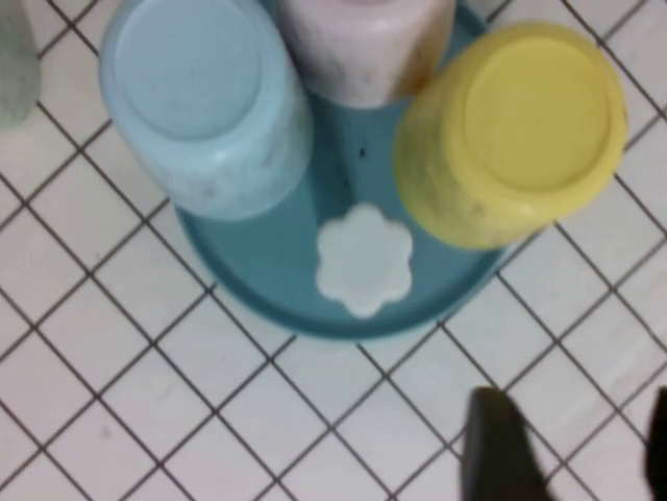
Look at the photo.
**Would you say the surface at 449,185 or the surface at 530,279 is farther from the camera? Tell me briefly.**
That would be the surface at 530,279.

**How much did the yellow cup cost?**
I can't tell the cup's price from a photo.

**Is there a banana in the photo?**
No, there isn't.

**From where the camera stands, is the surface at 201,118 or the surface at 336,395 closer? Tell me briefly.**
Should be the surface at 201,118.

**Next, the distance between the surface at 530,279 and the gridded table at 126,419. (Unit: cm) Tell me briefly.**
approx 23.1 cm

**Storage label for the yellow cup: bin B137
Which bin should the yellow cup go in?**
The yellow cup should go in bin B137.

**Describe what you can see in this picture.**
Several upside-down pastel cups stand on or near a round blue tray, along with a small white flower-shaped piece. The tray rests on a white surface with a dark grid of lines. Dark, blurry shapes, likely parts of the gripper, show at the lower right.

